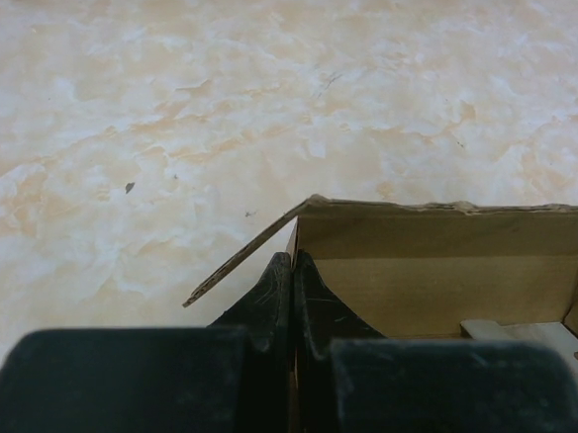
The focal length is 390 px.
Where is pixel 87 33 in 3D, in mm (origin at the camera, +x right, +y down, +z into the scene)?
(-159, -145, 302)

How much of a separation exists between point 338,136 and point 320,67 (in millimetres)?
71

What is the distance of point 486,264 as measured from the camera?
0.722ft

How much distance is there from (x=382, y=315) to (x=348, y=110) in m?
0.158

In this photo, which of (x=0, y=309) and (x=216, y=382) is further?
(x=0, y=309)

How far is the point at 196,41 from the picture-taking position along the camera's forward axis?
31.2 centimetres

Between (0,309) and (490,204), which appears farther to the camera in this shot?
(490,204)

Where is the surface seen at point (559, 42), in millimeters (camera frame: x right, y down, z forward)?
(263, -170, 369)

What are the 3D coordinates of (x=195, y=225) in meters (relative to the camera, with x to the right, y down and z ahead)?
(-0.058, 0.006, 0.239)

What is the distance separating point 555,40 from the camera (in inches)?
14.52

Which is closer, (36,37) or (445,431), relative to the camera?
(445,431)

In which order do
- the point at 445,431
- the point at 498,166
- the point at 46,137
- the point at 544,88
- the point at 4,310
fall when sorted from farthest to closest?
1. the point at 544,88
2. the point at 498,166
3. the point at 46,137
4. the point at 4,310
5. the point at 445,431

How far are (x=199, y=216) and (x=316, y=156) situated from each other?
3.60 inches

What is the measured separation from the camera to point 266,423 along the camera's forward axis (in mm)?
60

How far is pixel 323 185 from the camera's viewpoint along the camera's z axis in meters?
0.263

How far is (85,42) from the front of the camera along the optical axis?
0.298 meters

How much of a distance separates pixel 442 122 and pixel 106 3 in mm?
294

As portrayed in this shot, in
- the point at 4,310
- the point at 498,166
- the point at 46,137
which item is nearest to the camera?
the point at 4,310

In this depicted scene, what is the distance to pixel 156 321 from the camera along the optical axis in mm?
211

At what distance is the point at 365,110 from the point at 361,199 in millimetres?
79

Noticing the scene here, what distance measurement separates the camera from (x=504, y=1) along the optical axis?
0.388 m

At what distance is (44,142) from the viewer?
0.832ft

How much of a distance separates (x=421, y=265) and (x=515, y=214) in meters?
0.056
